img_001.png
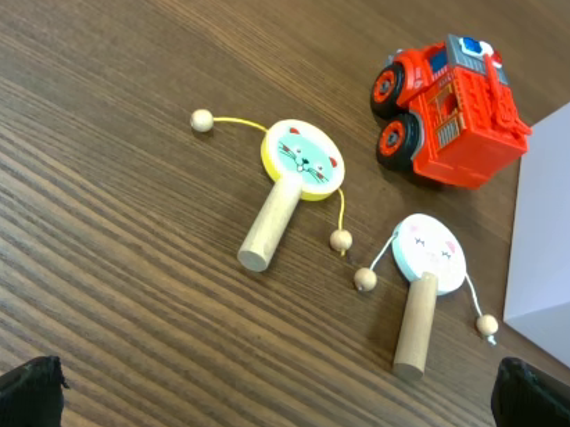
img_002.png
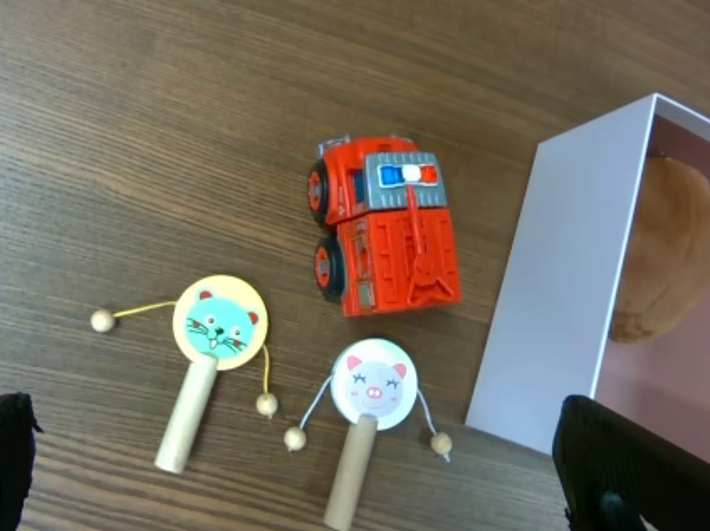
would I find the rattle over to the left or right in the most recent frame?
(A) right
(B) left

(B)

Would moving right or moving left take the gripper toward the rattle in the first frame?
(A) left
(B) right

(B)

